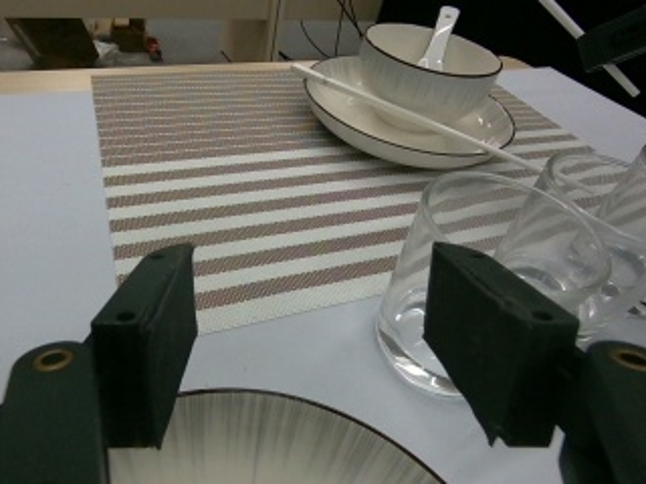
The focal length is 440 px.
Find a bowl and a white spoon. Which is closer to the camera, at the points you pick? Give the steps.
Bowl: pixel (445, 93), depth ~ 32.7 cm
White spoon: pixel (435, 45), depth ~ 38.9 cm
Comparison: 32.7 < 38.9
Answer: bowl
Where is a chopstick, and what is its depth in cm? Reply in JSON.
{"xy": [410, 115], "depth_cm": 33.7}
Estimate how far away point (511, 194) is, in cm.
20.3
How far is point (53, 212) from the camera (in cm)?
26.3
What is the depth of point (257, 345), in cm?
21.6
